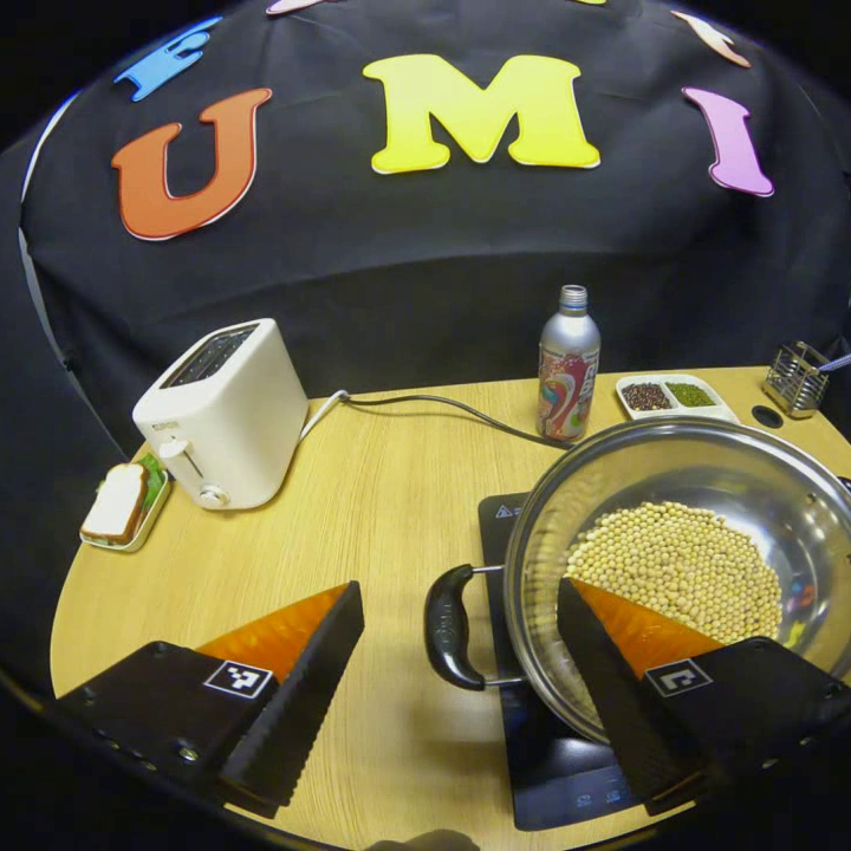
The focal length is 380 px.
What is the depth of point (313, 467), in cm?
41.0
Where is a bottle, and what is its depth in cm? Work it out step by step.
Location: (567, 366)
Edges: (539, 360), (597, 367)
Apparent size = √((597 - 539)² + (367 - 360)²) = 58 px
True size ≈ 5.7 cm
Depth = focal length × true size / apparent size = 380 × 5.7 / 58 = 37.3 cm
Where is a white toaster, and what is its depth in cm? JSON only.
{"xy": [223, 409], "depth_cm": 29.3}
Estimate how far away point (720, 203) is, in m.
0.441
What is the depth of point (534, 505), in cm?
19.5
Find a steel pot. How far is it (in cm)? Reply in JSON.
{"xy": [719, 460], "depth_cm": 23.8}
